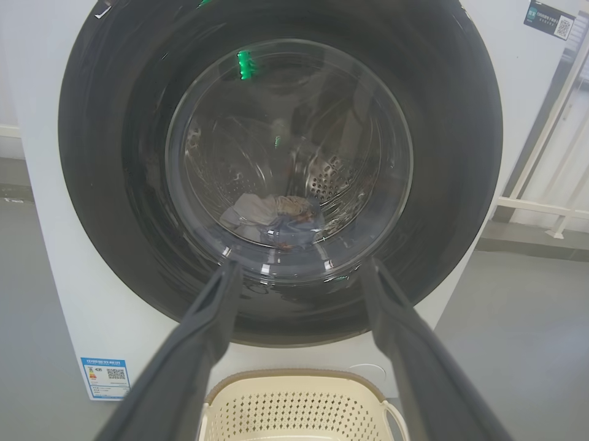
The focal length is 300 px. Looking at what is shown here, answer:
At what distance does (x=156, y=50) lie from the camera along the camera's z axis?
26.6cm

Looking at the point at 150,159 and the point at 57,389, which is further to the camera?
the point at 57,389

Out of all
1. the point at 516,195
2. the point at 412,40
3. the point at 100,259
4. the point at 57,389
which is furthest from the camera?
the point at 516,195

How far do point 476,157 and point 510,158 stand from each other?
101 millimetres

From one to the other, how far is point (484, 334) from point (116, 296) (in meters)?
0.906

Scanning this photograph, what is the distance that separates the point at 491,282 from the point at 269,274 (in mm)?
1002

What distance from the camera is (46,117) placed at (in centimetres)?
31.2

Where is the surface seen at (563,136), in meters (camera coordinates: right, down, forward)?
(1.198, -0.373, 1.234)

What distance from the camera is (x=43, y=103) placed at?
305 millimetres

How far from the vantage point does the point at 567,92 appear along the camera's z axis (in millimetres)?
1138

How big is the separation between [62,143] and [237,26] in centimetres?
20.2

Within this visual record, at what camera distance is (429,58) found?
276 millimetres

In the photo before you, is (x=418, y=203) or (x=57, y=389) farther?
(x=57, y=389)

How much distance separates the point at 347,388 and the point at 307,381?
0.069 m

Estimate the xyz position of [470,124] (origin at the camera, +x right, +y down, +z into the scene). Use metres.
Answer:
(0.188, -0.103, 0.307)

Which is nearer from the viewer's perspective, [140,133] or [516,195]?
[140,133]

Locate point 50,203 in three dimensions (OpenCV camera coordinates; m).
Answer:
(-0.287, -0.021, 0.359)

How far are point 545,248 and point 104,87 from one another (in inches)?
65.83

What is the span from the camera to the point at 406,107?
313 millimetres

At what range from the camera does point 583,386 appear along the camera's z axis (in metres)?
0.689

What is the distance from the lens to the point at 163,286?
1.260 ft

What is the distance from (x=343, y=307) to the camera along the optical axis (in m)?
0.414

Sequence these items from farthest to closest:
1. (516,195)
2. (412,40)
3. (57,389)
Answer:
(516,195), (57,389), (412,40)
